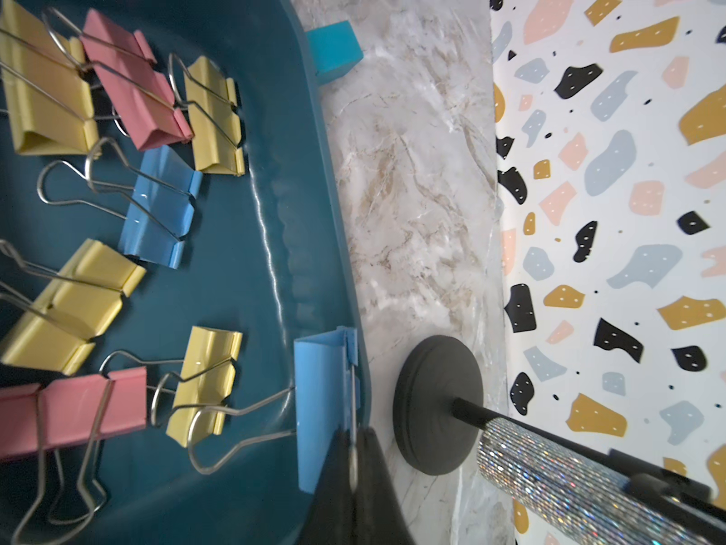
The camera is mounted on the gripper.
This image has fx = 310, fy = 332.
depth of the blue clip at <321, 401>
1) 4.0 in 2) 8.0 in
1)
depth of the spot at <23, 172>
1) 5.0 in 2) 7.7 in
1)
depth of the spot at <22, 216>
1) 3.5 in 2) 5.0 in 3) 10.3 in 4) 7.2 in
2)
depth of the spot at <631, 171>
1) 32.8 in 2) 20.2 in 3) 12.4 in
3)
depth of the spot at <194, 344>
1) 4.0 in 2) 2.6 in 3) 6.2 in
3)
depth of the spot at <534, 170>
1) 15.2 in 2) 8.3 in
1)
